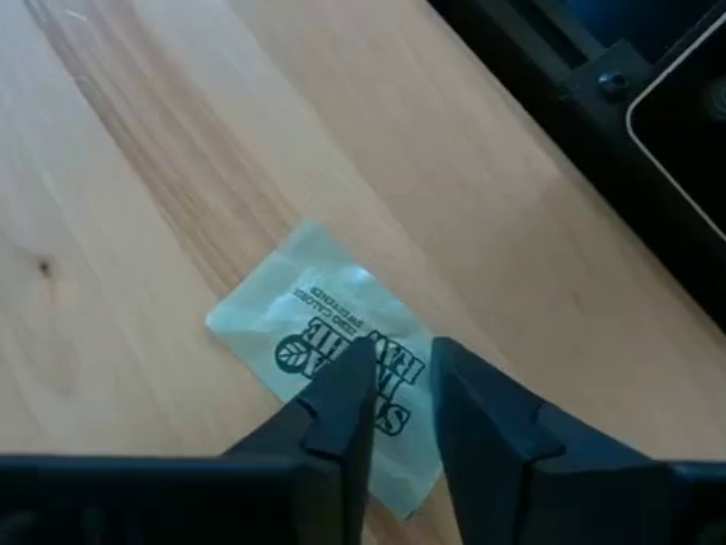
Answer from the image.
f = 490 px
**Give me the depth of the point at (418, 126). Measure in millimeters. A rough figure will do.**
123 mm

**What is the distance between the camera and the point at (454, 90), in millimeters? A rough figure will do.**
126 mm

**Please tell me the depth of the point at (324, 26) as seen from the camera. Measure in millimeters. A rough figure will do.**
131 mm

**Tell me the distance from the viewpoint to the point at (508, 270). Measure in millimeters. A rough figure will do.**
114 mm

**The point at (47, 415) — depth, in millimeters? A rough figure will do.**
103 mm

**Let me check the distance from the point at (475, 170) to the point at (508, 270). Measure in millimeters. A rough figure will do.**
26 mm

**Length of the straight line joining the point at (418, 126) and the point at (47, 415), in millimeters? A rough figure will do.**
107 mm

